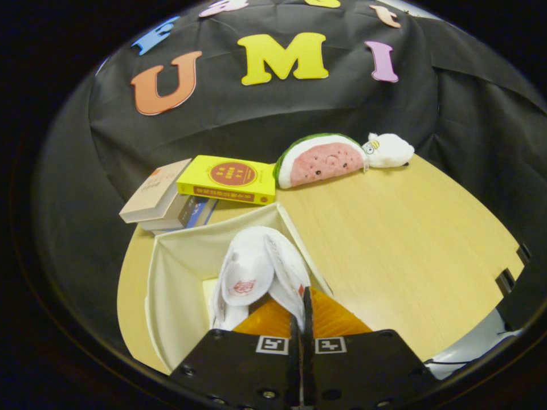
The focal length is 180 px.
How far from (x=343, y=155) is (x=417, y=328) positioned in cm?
52.6

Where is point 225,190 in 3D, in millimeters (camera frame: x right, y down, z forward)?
(-122, -42, 457)

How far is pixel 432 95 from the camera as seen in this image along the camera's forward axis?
1.896ft

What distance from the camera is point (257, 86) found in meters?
0.572

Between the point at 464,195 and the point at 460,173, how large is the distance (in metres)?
0.533

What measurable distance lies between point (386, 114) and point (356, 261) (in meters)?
0.858

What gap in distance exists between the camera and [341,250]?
1.108 feet

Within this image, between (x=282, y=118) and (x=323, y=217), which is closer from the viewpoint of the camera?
(x=323, y=217)

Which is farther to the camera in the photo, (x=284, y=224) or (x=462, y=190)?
(x=462, y=190)

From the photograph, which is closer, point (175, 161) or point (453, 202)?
point (453, 202)

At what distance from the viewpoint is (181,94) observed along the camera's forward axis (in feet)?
1.728

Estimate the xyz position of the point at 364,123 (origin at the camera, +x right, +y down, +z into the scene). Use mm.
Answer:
(417, -457, 720)

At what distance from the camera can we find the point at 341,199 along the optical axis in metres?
0.471

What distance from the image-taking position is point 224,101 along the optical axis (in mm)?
589

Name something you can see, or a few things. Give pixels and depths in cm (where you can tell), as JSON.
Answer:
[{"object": "white shoe", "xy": [249, 273]}, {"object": "small white plush", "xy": [388, 151], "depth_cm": 49.8}, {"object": "wooden table", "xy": [405, 245], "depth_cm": 30.5}, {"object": "watermelon plush", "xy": [320, 159], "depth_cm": 48.2}, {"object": "cream storage box", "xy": [178, 267], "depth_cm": 25.0}]

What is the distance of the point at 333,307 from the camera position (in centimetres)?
9.8

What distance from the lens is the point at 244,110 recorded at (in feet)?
2.063

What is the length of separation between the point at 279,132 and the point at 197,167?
38.9cm
